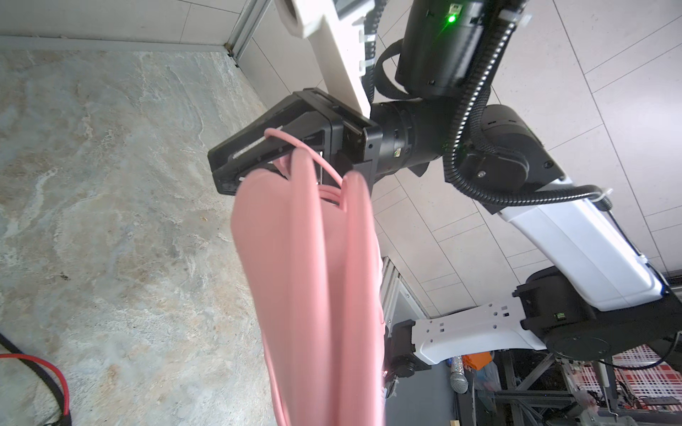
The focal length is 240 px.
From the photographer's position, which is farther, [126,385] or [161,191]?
[161,191]

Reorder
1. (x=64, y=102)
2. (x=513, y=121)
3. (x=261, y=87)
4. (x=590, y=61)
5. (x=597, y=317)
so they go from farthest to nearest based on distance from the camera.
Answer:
(x=261, y=87), (x=590, y=61), (x=64, y=102), (x=597, y=317), (x=513, y=121)

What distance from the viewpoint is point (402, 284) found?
0.799 m

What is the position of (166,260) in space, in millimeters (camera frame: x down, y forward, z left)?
(46, 350, 240)

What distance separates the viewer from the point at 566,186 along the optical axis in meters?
0.199

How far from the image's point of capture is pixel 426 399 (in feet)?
2.139

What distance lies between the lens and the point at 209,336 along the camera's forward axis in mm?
354

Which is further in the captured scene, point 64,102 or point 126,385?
point 64,102

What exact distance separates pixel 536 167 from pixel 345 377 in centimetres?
21.9

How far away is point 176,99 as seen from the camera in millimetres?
458

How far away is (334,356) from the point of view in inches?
2.64

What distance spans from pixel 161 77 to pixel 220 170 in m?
0.448

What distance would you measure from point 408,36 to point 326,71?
70 millimetres

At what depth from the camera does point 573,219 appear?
21.0 cm

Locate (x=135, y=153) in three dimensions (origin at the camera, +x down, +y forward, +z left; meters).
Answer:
(-0.107, 0.373, 0.304)

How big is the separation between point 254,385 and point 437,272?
0.610 metres

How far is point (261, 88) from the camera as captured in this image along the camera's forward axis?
696 mm

